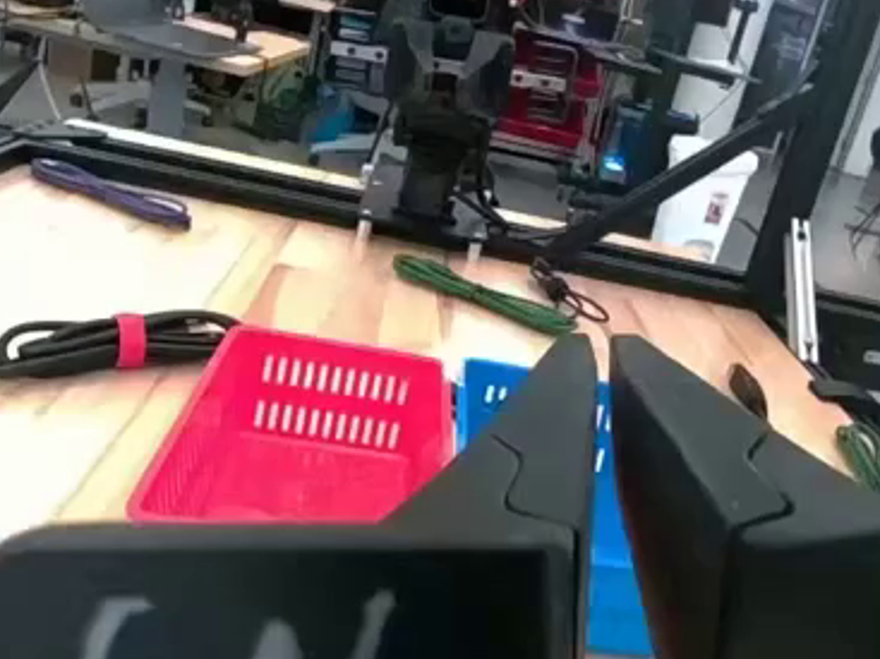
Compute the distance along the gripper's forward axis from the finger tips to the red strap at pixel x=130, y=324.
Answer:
Approximately 290 mm.
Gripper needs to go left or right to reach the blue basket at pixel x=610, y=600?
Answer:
Right.
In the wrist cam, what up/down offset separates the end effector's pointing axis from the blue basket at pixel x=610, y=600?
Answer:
Down 186 mm.
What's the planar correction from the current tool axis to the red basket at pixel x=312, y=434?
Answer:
Left 128 mm; down 183 mm.
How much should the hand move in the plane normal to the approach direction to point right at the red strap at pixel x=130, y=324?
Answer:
Left 235 mm; down 135 mm.
